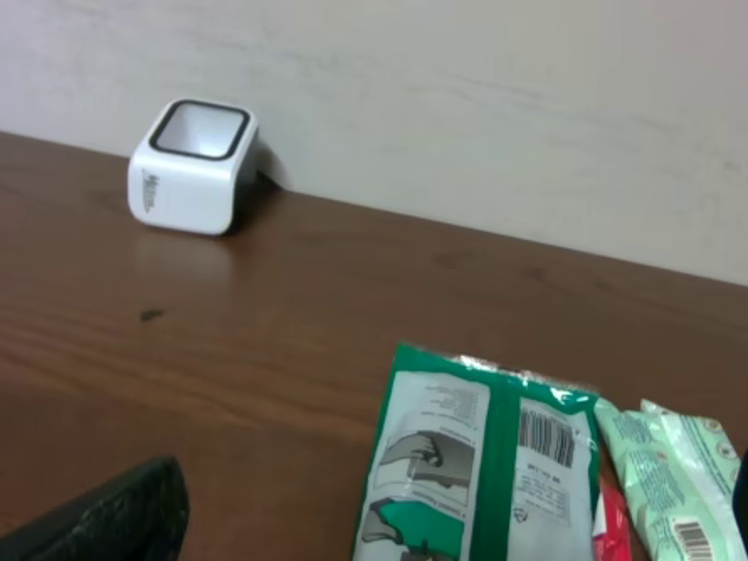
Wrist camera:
I need to know whether the pale green packet at <674, 454> is less than 0.7 m from the hand's fingertips. Return a boolean. True
How far must I push the gripper forward so the fingertips line up with the barcode at <547, 435>? Measure in meters. ~0.193 m
